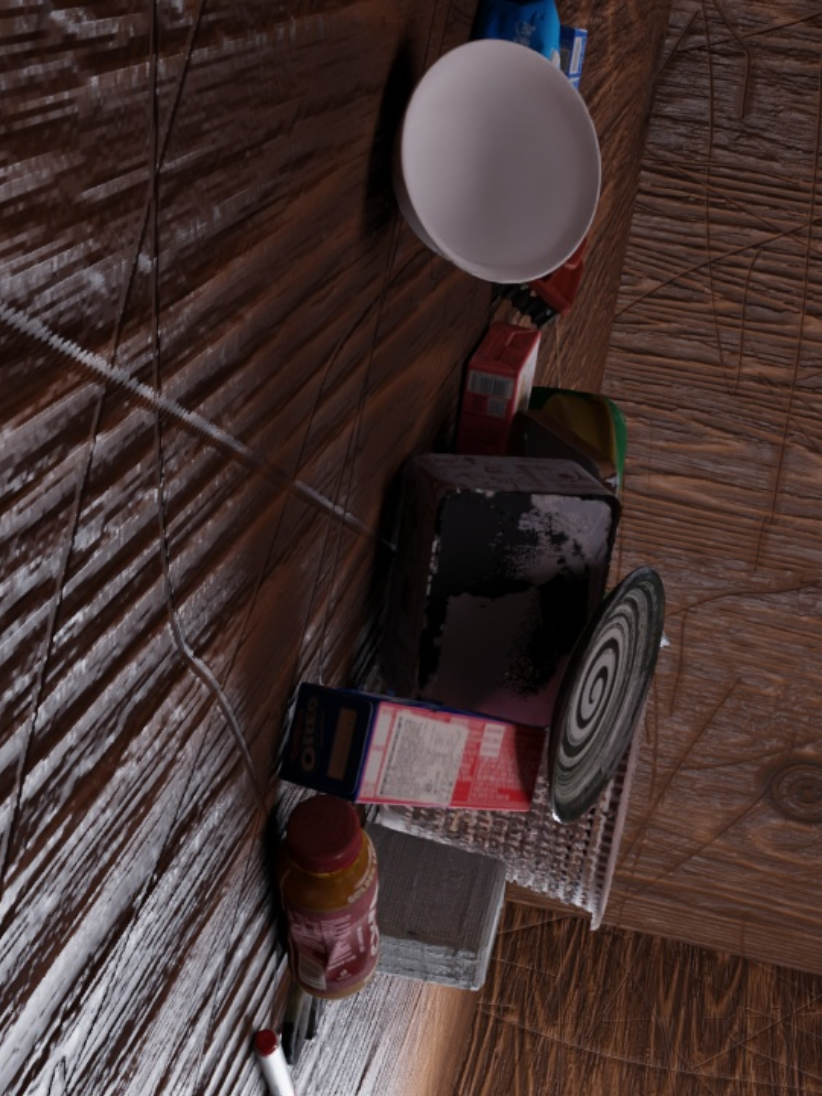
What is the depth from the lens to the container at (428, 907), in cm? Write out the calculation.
Edge pixels: (367, 825), (479, 988)
Real span parallel to the image plane ≈ 15.1 cm
Apparent span = √((479 − 367)² + (988 − 825)²) = 198 px
Focal length ≈ 1400 px
Distance from the camera = focal length × real span / apparent span = 1400 × 15.1 / 198 = 106.8 cm
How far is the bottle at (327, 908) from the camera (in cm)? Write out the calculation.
Edge pixels: (318, 795), (343, 998)
Real span parallel to the image plane ≈ 11.8 cm
Apparent span = √((343 − 318)² + (998 − 795)²) = 205 px
Distance from the camera = focal length × real span / apparent span = 1400 × 11.8 / 205 = 80.6 cm
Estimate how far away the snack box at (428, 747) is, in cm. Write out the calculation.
Edge pixels: (284, 734), (537, 779)
Real span parallel to the image plane ≈ 15.0 cm
Apparent span = √((537 − 284)² + (779 − 734)²) = 257 px
Distance from the camera = focal length × real span / apparent span = 1400 × 15.0 / 257 = 81.7 cm
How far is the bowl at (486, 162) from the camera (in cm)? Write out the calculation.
Edge pixels: (498, 40), (498, 284)
Real span parallel to the image plane ≈ 12.5 cm
Apparent span = 284 − 40 = 244 px
Distance from the camera = focal length × real span / apparent span = 1400 × 12.5 / 244 = 71.7 cm
